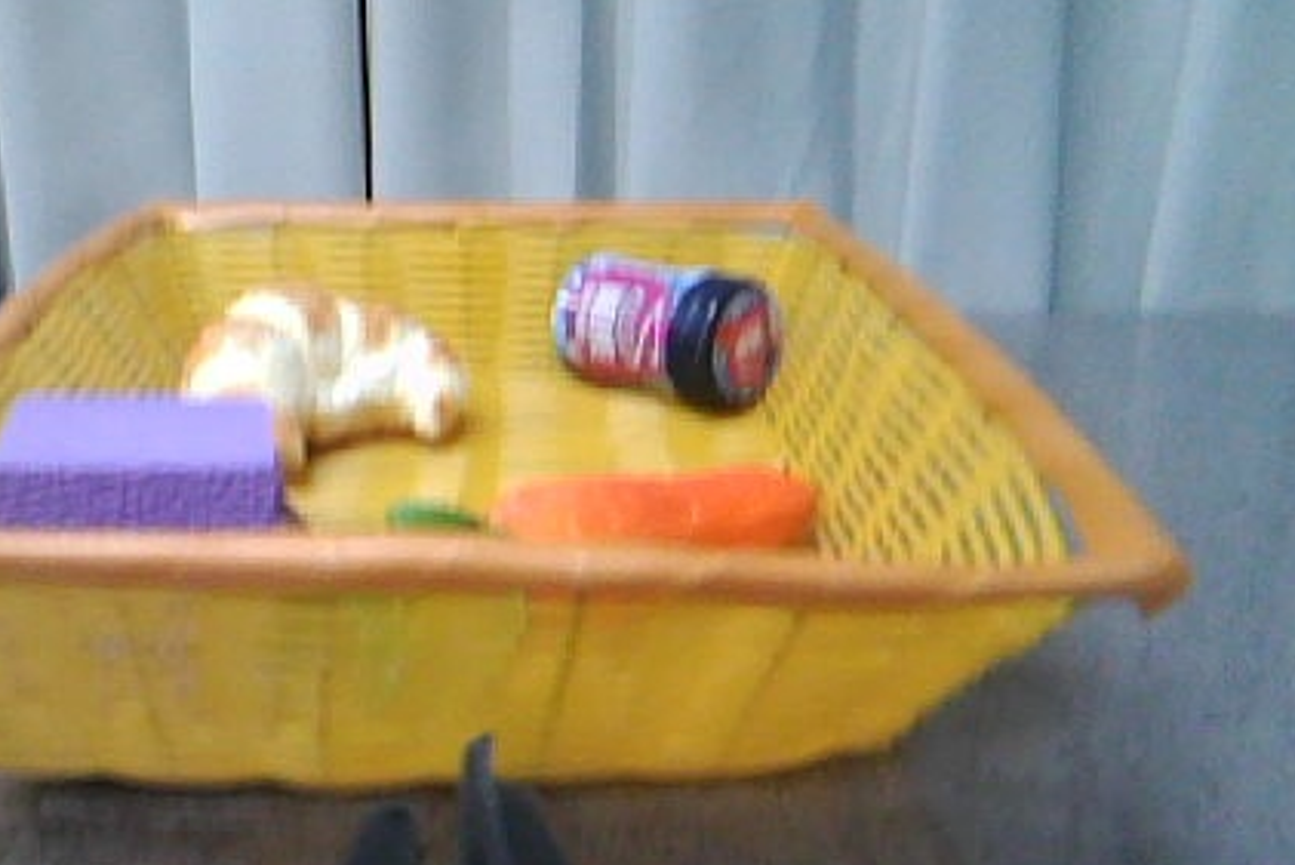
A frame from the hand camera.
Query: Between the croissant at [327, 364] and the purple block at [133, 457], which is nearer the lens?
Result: Of the purple block at [133, 457] and the croissant at [327, 364], the camera is closer to the purple block.
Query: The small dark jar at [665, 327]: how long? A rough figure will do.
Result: At full length, the small dark jar at [665, 327] measures close to 0.09 m.
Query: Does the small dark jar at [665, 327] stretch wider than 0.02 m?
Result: yep
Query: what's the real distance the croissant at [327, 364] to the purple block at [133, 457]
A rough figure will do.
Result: A string stretched from the croissant at [327, 364] to the purple block at [133, 457] would measure 0.21 m.
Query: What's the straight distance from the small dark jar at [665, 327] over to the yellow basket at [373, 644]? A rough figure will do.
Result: The real-world distance between the small dark jar at [665, 327] and the yellow basket at [373, 644] is approximately 0.30 m.
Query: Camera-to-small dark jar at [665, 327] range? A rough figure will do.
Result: The image puts the small dark jar at [665, 327] at a depth of 0.55 m.
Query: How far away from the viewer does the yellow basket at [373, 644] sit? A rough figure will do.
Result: The camera sees the yellow basket at [373, 644] at a depth of 0.28 m.
